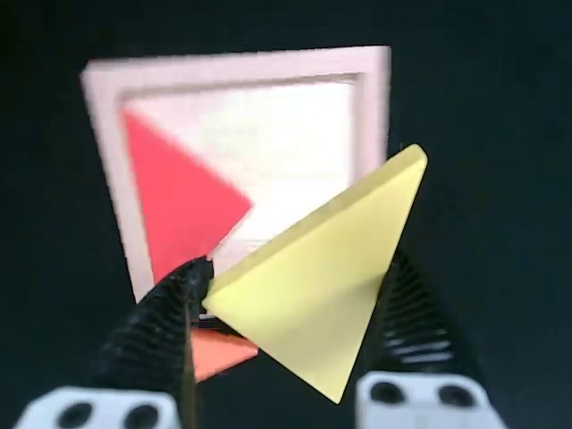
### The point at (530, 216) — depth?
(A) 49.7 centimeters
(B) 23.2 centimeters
B

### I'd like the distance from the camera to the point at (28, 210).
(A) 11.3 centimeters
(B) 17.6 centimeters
B

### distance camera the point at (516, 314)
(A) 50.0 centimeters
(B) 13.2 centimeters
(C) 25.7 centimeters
C

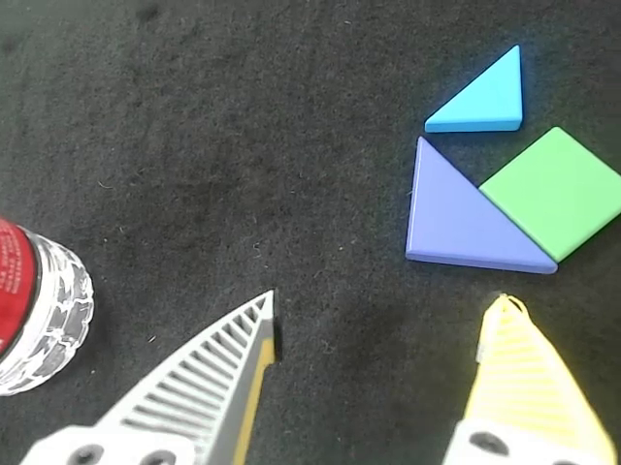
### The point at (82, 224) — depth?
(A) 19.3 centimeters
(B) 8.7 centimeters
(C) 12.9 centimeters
A

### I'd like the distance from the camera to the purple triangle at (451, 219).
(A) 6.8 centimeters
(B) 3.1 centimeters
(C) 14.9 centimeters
C

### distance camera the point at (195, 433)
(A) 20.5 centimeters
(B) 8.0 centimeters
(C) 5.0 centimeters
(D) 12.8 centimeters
B

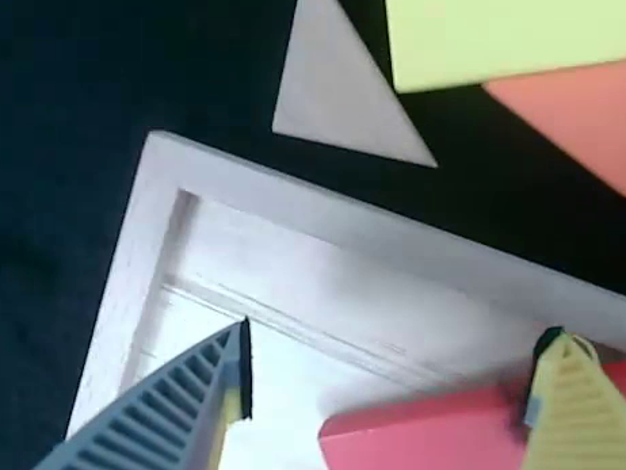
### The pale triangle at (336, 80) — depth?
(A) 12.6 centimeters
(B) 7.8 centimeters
A

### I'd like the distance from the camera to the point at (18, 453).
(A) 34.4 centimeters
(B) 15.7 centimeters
B

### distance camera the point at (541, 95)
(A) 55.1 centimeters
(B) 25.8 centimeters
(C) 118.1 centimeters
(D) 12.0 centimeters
D

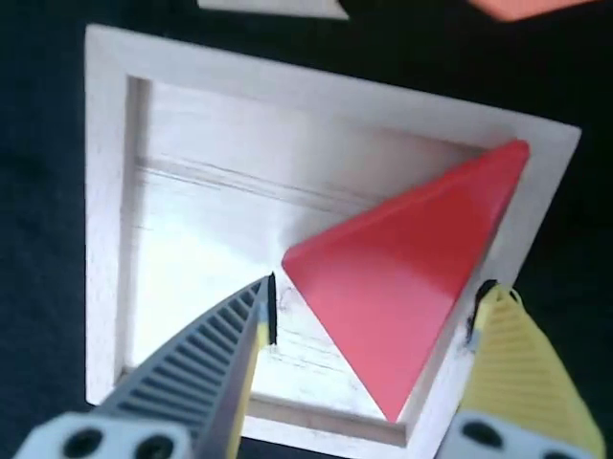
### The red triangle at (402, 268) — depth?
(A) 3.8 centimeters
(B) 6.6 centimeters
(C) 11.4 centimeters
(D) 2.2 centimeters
C

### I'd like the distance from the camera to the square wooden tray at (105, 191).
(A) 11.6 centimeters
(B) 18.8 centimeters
A

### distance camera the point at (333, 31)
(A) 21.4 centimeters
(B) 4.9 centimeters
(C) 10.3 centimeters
C

